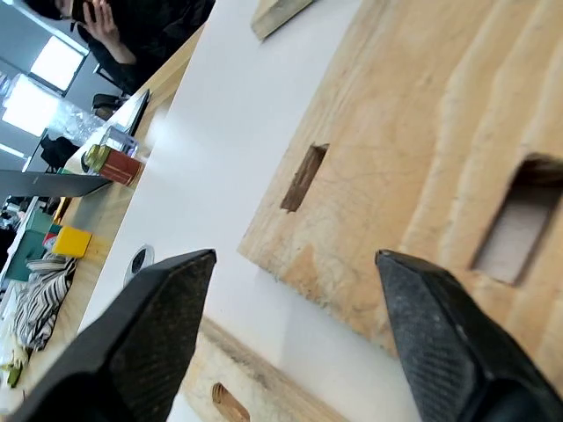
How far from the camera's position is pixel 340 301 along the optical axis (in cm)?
10.4

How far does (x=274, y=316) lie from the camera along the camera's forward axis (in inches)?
5.21

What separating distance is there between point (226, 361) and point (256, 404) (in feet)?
0.091

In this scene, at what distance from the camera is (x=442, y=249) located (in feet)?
0.296

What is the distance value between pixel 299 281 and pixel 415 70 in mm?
108

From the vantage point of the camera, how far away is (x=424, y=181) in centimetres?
10.0

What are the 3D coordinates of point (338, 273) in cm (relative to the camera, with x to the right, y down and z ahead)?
(2.0, 1.7, 10.8)

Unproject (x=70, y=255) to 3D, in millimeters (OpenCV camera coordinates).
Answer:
(-373, 40, 455)

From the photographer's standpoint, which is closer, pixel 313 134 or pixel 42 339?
pixel 313 134

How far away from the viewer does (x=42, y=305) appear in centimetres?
43.4

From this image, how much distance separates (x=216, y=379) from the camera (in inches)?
5.24

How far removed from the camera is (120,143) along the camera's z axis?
491 mm

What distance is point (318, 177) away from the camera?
0.435 feet

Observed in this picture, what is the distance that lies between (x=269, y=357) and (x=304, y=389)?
23 mm

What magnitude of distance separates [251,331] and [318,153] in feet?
0.329

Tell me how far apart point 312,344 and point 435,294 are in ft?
0.219

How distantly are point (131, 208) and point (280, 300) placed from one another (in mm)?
289

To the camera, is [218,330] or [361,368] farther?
[218,330]

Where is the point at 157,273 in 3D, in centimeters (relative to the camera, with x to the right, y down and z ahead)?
(-3.5, 1.1, 7.0)

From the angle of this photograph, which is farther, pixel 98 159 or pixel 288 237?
pixel 98 159

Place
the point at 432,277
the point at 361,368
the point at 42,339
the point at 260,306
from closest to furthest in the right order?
the point at 432,277 < the point at 361,368 < the point at 260,306 < the point at 42,339

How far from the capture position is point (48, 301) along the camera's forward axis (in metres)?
0.427

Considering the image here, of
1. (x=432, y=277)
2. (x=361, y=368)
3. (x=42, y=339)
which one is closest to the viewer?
(x=432, y=277)
